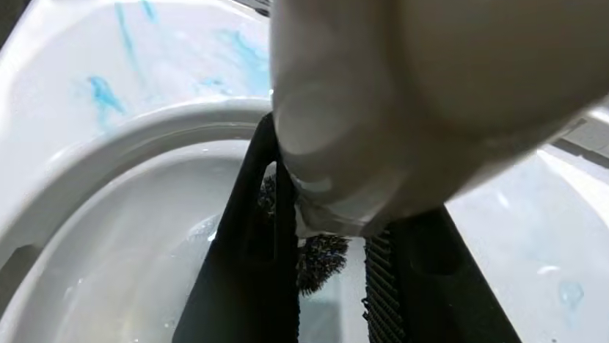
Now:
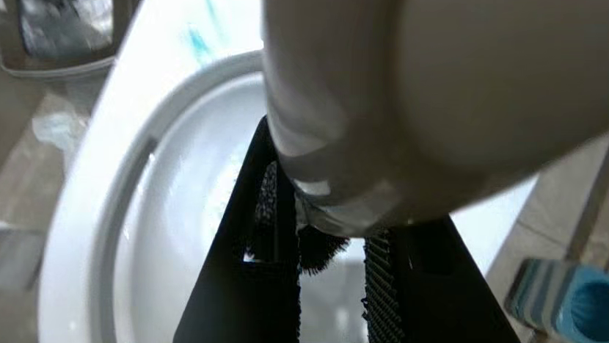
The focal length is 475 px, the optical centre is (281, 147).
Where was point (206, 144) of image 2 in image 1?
[122, 247]
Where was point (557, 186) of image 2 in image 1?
hidden
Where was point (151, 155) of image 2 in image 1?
[24, 275]
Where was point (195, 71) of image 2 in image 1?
[96, 139]
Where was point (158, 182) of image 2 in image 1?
[37, 315]
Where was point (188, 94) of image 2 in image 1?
[87, 177]
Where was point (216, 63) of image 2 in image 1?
[133, 125]
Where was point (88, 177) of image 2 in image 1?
out of view
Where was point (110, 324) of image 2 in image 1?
out of view
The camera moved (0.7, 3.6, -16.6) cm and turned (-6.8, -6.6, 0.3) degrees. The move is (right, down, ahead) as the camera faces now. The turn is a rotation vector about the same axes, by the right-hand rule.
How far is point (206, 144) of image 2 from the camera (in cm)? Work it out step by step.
In image 1: (122, 247)
Lens distortion: small
Without the rotation = (122, 247) rotated by (6.8, 6.6, -0.3) degrees = (183, 188)
Disparity in y = 188 - 144 = 44 px
Pixels from centre = 188 - 147 = 41 px
Depth = (focal length * move down - pixels from centre * move ahead) / disparity = (475 * 3.6 - 41 * (-16.6)) / 44 = (1710 - (-680.6)) / 44 = 2390.6 / 44 = 54.3 cm
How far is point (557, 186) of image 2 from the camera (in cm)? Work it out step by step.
In image 1: hidden, so can't triangulate
Depth by eye ≈ 81.6 cm
